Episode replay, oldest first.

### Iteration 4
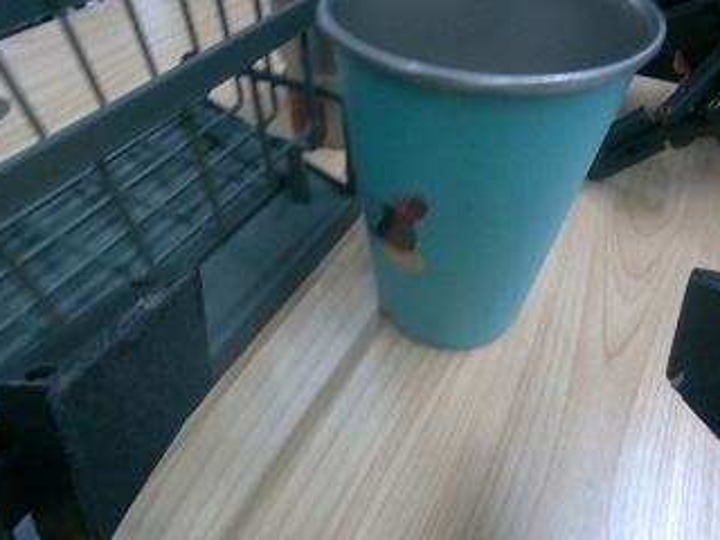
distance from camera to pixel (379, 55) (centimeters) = 10.2
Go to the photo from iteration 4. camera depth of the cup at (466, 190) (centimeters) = 11.9
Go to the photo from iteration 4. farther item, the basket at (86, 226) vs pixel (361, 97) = basket at (86, 226)

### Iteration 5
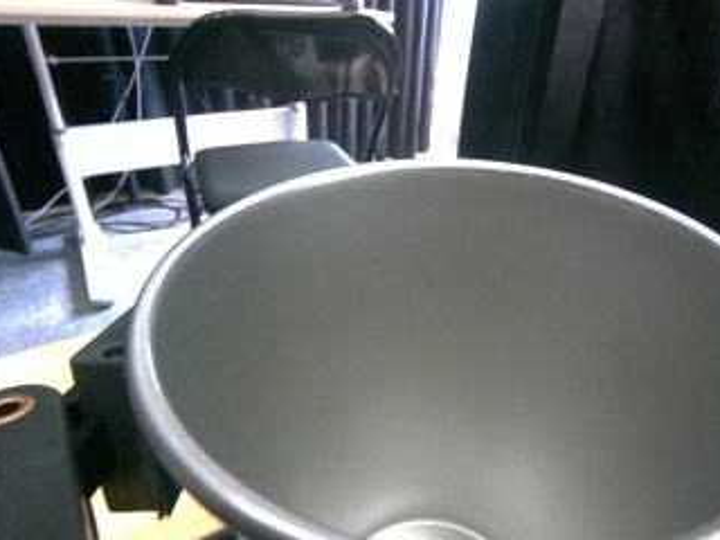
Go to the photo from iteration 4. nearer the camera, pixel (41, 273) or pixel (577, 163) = pixel (577, 163)
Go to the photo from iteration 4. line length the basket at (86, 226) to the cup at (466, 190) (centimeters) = 17.3
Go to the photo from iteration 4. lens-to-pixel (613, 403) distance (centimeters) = 16.5
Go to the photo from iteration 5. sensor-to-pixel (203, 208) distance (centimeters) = 102.4
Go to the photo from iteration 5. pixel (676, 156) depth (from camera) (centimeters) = 112.2
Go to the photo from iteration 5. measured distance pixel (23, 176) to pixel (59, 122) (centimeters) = 37.8
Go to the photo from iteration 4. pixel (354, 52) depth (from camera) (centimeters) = 10.5
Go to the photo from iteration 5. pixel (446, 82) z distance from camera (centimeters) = 225.9
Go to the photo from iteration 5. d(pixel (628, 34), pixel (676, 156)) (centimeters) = 32.4
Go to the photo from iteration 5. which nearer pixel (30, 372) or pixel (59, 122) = pixel (30, 372)
